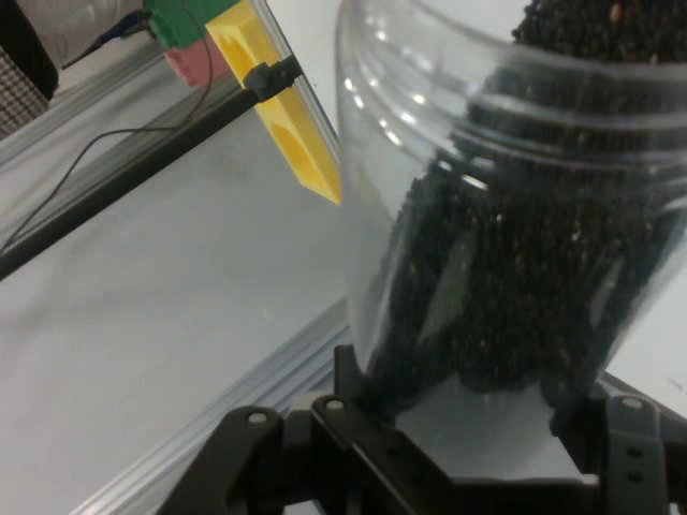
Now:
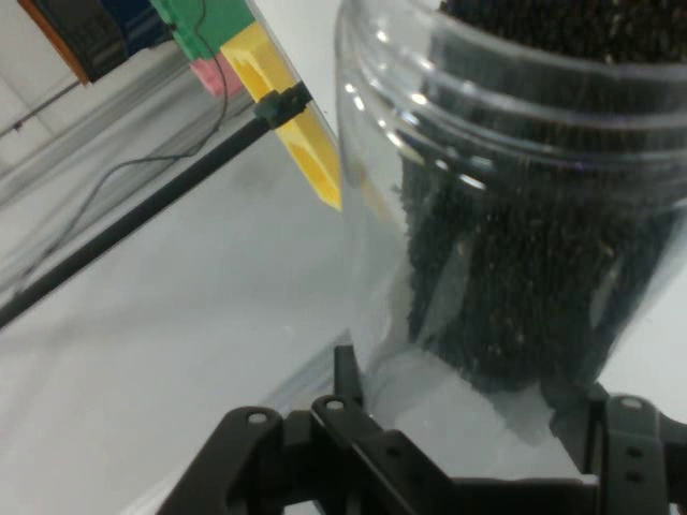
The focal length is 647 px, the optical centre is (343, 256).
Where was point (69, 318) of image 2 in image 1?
[36, 301]
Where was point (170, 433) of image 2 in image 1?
[141, 414]
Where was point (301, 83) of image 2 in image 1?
[291, 56]
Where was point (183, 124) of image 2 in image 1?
[156, 114]
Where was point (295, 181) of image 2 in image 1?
[271, 170]
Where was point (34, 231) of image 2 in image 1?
[0, 216]
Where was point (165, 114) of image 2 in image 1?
[138, 103]
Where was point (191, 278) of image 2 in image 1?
[164, 263]
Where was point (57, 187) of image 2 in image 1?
[24, 173]
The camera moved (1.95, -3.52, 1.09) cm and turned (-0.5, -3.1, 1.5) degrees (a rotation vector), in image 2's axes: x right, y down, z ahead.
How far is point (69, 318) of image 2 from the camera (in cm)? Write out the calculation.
Match in image 1: (36, 301)
Lens distortion: small
With the camera's turn undone = (36, 301) rotated by (0.5, 3.1, -1.5) degrees = (79, 302)
Parallax in y = 302 - 318 = -16 px
Pixels from centre = 302 - 256 = 46 px
Depth = (focal length × move down - pixels from centre × move ahead) / parallax = (647 × (-3.52) - 46 × 1.09) / (-16) = (-2277.44 - 50.14) / (-16) = -2327.58 / (-16) = 145.5 cm
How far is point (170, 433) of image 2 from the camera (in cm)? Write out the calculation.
Match in image 1: (141, 414)
Lens distortion: small
With the camera's turn undone = (141, 414) rotated by (0.5, 3.1, -1.5) degrees = (183, 410)
Parallax in y = 410 - 433 = -23 px
Pixels from centre = 410 - 256 = 154 px
Depth = (focal length × move down - pixels from centre × move ahead) / parallax = (647 × (-3.52) - 154 × 1.09) / (-23) = (-2277.44 - 167.86) / (-23) = -2445.3 / (-23) = 106.3 cm
